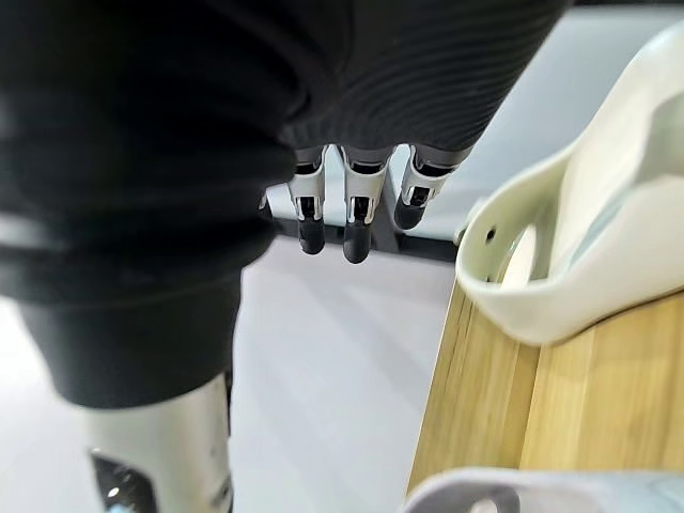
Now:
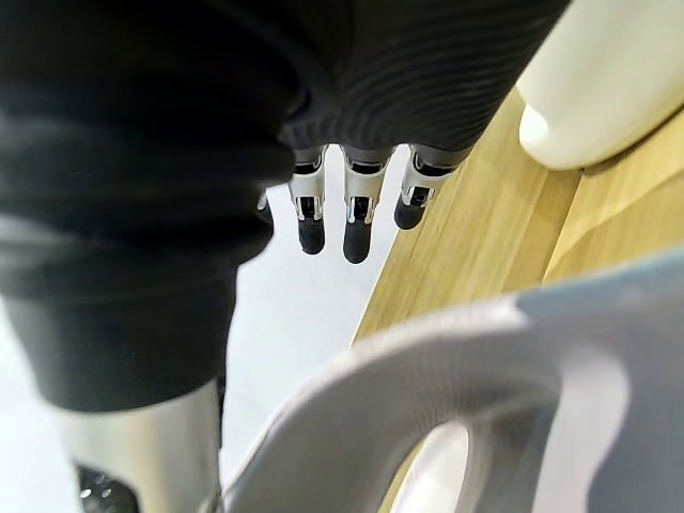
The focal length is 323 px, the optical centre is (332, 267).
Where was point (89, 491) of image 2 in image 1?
on the gripper
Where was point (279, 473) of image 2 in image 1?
out of view
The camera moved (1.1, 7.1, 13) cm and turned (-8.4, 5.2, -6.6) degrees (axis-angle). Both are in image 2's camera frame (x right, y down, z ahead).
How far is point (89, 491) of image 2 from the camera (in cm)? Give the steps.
Same point in image 1: it moves with the camera, so can't triangulate
Estimated depth ~ 5.3 cm
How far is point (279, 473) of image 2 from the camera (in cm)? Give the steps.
Same point in image 1: out of view, so can't triangulate
Estimated depth ~ 8.1 cm
